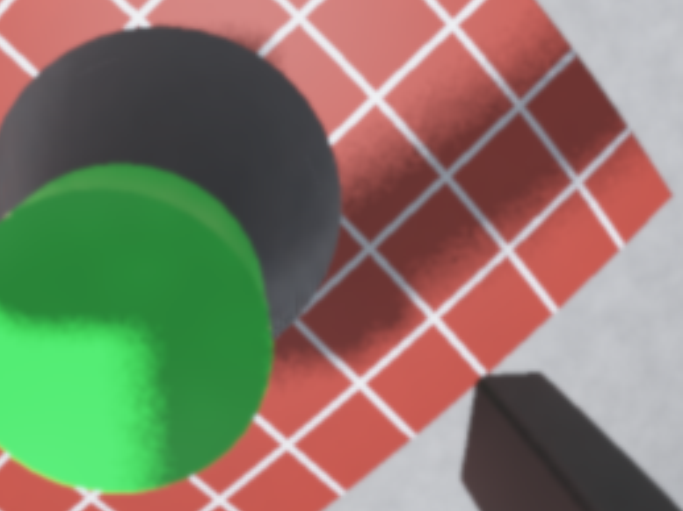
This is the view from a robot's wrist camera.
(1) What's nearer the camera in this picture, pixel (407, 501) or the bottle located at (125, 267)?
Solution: the bottle located at (125, 267)
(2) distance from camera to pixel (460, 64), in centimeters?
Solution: 25.6 centimeters
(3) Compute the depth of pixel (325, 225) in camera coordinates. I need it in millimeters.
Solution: 113 millimeters
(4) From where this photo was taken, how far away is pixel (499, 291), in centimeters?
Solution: 28.4 centimeters
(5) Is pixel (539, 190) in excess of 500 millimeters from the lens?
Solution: no
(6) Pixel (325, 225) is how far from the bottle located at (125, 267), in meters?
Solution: 0.057 meters
